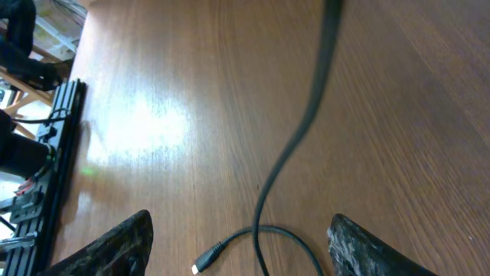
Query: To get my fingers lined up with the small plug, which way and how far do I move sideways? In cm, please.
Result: 4.3 to the left
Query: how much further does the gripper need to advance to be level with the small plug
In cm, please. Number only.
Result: 13.5
